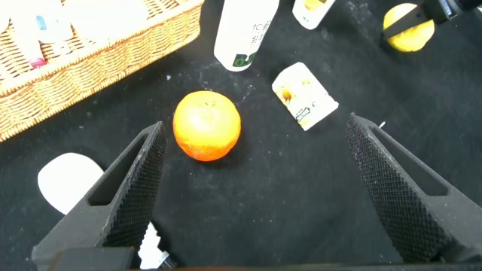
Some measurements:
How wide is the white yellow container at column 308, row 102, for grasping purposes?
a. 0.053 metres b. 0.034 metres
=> a. 0.053 metres
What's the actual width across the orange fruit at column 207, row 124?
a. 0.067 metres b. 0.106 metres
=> a. 0.067 metres
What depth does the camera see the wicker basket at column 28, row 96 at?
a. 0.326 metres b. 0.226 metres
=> b. 0.226 metres
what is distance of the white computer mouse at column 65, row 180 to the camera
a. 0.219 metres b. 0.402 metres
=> a. 0.219 metres
